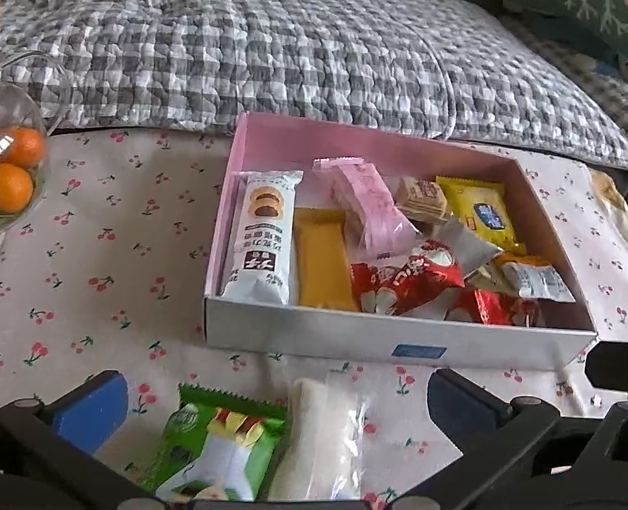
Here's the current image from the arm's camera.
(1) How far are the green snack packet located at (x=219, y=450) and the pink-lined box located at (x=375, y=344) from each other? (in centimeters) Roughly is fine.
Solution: 11cm
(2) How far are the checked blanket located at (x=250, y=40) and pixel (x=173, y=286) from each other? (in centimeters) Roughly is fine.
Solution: 25cm
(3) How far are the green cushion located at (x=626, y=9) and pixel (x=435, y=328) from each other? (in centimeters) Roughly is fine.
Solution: 73cm
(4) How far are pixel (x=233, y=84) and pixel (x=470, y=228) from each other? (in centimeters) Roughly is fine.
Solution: 23cm
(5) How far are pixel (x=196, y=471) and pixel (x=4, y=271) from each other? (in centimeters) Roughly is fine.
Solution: 21cm
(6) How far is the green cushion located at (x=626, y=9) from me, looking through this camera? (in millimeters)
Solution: 570mm
